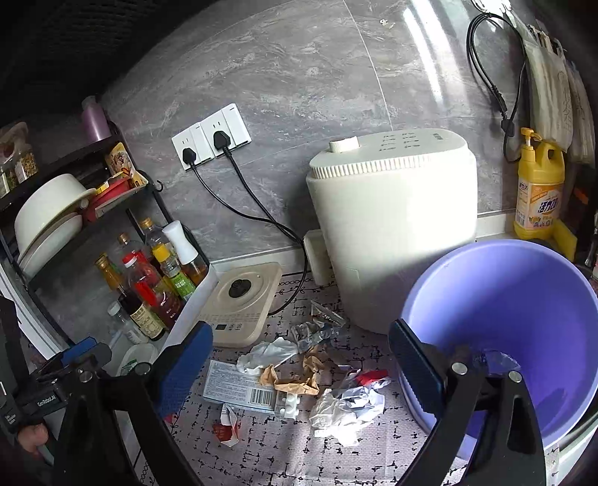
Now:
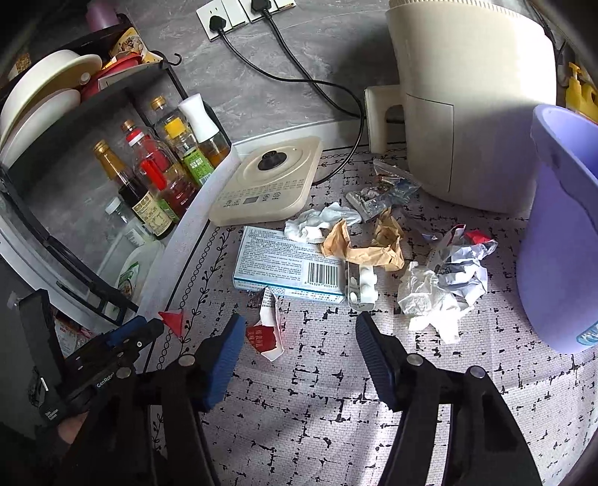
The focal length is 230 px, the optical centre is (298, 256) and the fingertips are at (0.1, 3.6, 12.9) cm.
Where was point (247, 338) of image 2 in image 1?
[213, 431]
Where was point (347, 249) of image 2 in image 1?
[274, 385]
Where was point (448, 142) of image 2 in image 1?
[359, 294]
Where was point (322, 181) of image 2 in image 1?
[277, 312]
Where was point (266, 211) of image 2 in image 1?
[230, 340]
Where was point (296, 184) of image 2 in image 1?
[253, 317]
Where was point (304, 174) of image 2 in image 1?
[261, 308]
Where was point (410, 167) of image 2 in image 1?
[342, 302]
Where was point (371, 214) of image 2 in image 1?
[303, 350]
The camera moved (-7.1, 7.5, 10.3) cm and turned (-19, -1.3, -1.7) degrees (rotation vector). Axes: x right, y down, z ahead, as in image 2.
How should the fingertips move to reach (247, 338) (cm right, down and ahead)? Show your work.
Match in image 1: (213, 431)
Lens distortion: too large to triangulate
Depth by eye ≈ 22.9 cm
Right of the camera ≈ -5.5 cm
Down from the camera ≈ 8.7 cm
From the fingertips = (right, down, depth) - fingertips = (-5.5, 8.7, 22.9) - (0.1, 3.6, 12.9) = (-5.6, 5.1, 10.0) cm
If I closed now, would that point be between the fingertips? no
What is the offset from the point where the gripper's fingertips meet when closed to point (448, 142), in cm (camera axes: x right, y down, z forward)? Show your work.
Match in image 1: (359, 294)
Lens distortion: too large to triangulate
Depth by eye ≈ 17.9 cm
Right of the camera ≈ 15.5 cm
Down from the camera ≈ -11.8 cm
From the fingertips = (right, down, depth) - fingertips = (15.5, -11.8, 17.9) - (0.1, 3.6, 12.9) = (15.4, -15.4, 5.0) cm
If I closed now, would that point be between the fingertips? no
